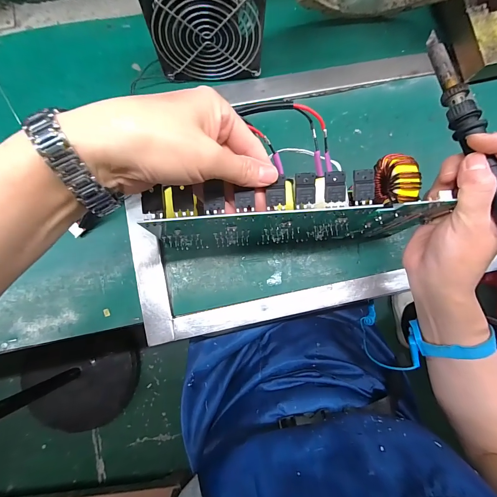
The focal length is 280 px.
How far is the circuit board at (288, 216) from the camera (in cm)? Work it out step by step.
Edges: (139, 222), (455, 203)
Physical span ≈ 30.4 cm
Apparent span = √((455 − 139)² + (222 − 203)²) = 317 px
Depth = focal length × physical span / apparent span = 280 × 30.4 / 317 = 26.9 cm
